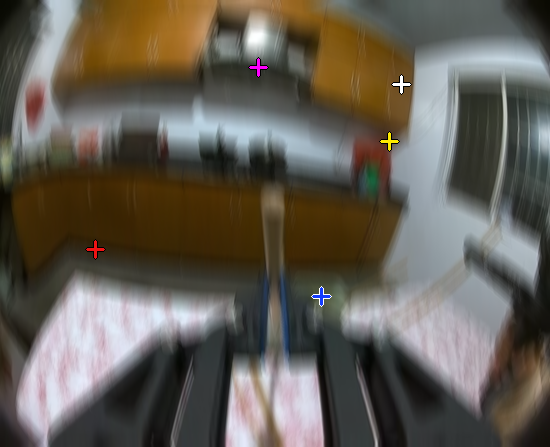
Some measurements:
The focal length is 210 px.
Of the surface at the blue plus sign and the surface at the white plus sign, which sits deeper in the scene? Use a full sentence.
Depth comparison of the surface at the blue plus sign and the surface at the white plus sign: the farther is the surface at the white plus sign.
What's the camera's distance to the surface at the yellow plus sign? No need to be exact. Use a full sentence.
The distance between the lens and the surface at the yellow plus sign is 2.0 metres.
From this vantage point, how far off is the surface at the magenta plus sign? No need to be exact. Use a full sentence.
The surface at the magenta plus sign is at a depth of 1.3 metres.
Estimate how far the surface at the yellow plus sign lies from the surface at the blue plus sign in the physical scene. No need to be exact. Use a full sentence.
The surface at the yellow plus sign lies at a distance from the surface at the blue plus sign of about 2.3 metres.
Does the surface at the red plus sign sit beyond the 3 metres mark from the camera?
no
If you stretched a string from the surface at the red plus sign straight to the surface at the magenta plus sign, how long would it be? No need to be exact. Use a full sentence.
Measured in 3D, the distance from the surface at the red plus sign to the surface at the magenta plus sign is 2.0 metres.
